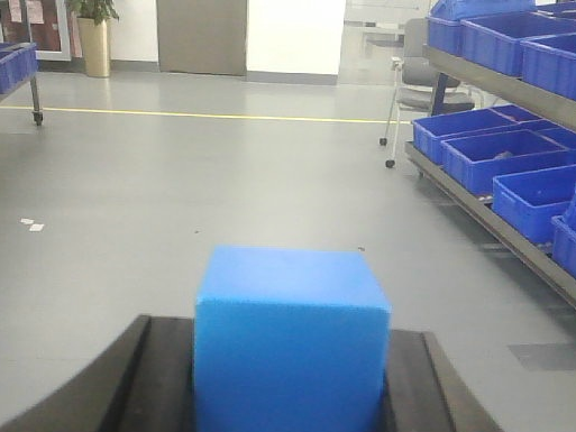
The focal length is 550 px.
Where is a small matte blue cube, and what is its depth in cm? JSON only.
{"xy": [292, 322], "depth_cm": 9.2}
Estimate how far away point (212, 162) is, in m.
3.224
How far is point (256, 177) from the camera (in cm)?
304.0
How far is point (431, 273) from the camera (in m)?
2.226
